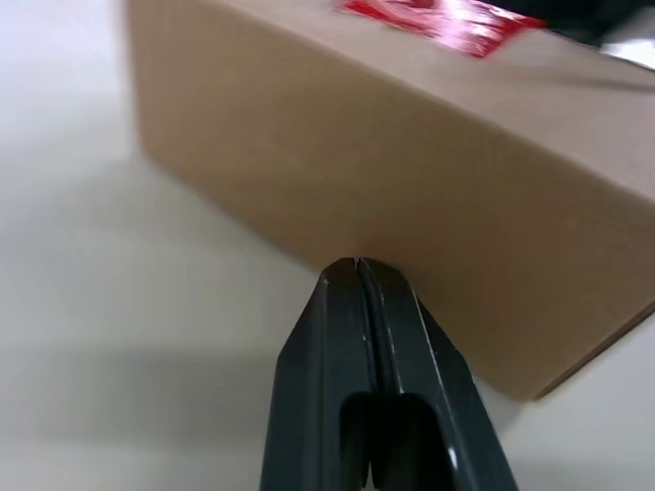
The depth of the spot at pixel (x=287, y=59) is 88 mm.
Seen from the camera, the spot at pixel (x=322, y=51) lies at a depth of 80 mm.
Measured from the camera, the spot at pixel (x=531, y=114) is 72 mm away.
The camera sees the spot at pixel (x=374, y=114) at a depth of 79 mm.
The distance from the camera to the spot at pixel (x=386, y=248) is 91 mm.
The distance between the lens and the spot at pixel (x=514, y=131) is 69 mm.
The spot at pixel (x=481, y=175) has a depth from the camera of 74 mm.
